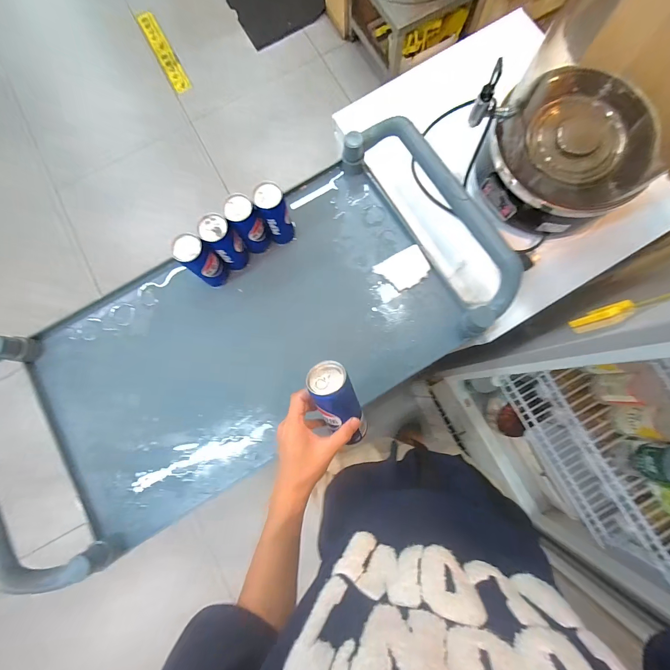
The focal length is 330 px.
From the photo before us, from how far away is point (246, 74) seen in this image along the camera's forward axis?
1.747 metres

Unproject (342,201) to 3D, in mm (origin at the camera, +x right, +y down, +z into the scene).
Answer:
(17, -295, 726)

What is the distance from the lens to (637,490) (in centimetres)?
64.5

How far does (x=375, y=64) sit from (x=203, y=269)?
68.36 inches

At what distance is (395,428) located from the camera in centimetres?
145.7

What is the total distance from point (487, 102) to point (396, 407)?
1.158 metres

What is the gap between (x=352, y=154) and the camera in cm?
68.8

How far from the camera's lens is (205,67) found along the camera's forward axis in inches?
67.34

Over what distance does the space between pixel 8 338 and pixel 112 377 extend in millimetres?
196

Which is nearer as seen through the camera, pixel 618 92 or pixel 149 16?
pixel 618 92

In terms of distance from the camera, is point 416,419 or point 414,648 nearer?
point 414,648

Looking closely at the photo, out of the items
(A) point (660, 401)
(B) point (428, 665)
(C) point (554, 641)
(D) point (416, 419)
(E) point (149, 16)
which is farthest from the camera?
(E) point (149, 16)

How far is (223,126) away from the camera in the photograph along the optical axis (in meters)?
1.708

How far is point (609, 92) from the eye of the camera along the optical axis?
0.615m

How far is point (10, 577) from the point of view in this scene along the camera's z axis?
502 millimetres

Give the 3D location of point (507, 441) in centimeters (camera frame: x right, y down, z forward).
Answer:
(56.9, 35.2, 107.9)

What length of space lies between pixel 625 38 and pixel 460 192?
418mm

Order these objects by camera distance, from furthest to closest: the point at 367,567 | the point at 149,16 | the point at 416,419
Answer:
1. the point at 149,16
2. the point at 416,419
3. the point at 367,567

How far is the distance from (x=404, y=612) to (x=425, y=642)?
0.099 ft

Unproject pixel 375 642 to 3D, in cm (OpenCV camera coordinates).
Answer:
(2.9, 21.8, 23.3)

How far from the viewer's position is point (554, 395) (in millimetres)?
672

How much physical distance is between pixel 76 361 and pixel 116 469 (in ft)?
0.786
